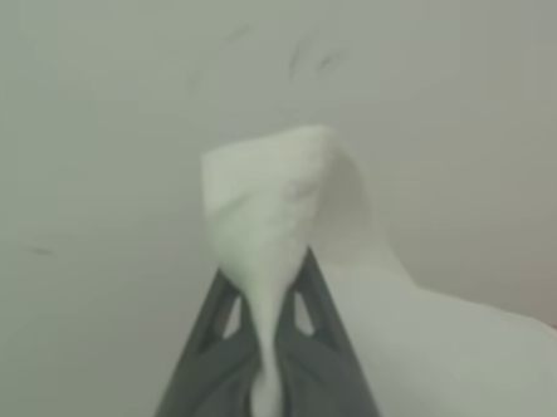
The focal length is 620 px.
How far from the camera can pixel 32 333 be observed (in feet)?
0.96

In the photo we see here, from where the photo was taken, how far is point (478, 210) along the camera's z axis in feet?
0.91

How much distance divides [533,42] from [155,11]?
15.2cm

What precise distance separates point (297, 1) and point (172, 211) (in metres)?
0.10

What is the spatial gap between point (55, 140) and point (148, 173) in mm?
40

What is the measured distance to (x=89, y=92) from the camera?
9.81 inches

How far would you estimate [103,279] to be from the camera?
283mm

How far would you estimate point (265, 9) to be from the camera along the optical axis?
0.24 meters

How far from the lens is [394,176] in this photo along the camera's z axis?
26.9 cm

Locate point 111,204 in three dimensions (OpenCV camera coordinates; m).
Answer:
(-0.073, -0.002, 0.269)

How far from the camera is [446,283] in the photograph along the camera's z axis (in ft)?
0.96

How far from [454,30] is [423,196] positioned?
72 millimetres

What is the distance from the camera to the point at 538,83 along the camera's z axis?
25.5cm

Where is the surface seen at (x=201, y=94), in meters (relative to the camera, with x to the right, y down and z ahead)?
(-0.032, -0.046, 0.252)

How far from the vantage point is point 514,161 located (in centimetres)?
26.8

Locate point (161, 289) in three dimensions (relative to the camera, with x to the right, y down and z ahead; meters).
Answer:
(-0.055, 0.038, 0.286)
